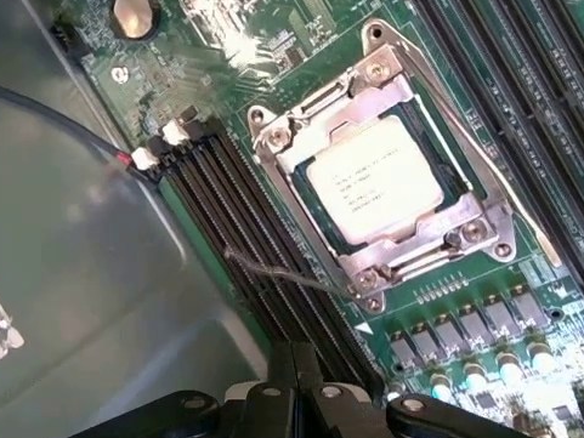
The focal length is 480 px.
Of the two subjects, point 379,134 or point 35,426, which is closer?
point 35,426

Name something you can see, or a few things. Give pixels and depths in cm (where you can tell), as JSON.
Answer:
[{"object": "cpu", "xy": [381, 181], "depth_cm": 18.7}, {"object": "thin wire lever", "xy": [279, 274]}, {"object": "coin battery", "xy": [136, 15], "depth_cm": 20.1}]

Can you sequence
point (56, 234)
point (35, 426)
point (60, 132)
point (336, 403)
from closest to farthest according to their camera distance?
point (336, 403)
point (35, 426)
point (56, 234)
point (60, 132)

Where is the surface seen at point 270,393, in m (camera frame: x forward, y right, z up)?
(0.107, -0.005, -0.039)

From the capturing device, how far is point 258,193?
0.683 ft

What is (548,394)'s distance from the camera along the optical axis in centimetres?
20.0

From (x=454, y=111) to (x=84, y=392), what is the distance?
16.1 centimetres

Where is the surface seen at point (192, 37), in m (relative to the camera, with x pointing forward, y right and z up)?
(0.202, -0.042, 0.078)

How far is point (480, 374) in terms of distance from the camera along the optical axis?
20.0 centimetres

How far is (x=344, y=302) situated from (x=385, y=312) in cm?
1.8

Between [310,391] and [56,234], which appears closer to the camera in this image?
[310,391]

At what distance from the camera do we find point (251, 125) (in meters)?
0.203

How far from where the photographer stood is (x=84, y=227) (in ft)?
0.597

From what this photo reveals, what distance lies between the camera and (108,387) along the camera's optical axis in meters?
0.159

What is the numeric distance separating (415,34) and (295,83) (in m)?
0.048

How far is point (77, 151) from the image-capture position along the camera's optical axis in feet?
0.650

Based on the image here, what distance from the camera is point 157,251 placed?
21.2 cm

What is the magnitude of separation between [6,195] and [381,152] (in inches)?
5.38
